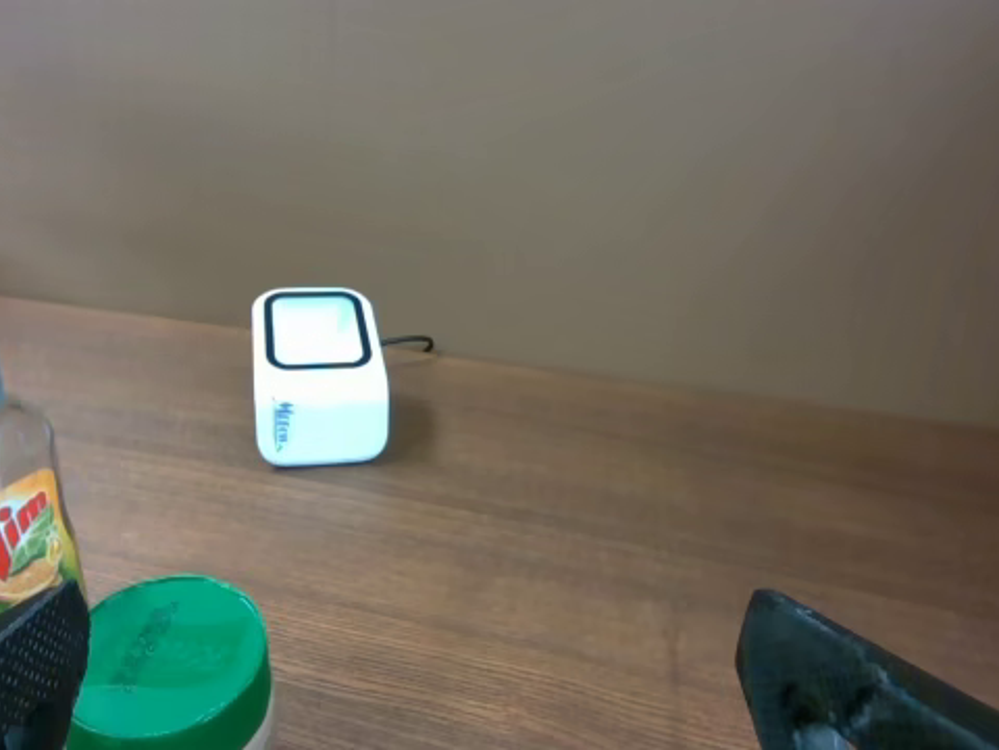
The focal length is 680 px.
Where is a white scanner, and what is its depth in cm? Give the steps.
Location: (321, 376)
Edges: (255, 378), (386, 373)
Span in pixels = sqrt((386 - 255)^2 + (378 - 373)^2) = 131 px
Actual span: about 8.7 cm
Distance from the camera = focal length * actual span / span in pixels = 680 * 8.7 / 131 = 45.2 cm
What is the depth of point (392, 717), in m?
0.29
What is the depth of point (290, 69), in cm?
56.8
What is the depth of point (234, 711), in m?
0.20
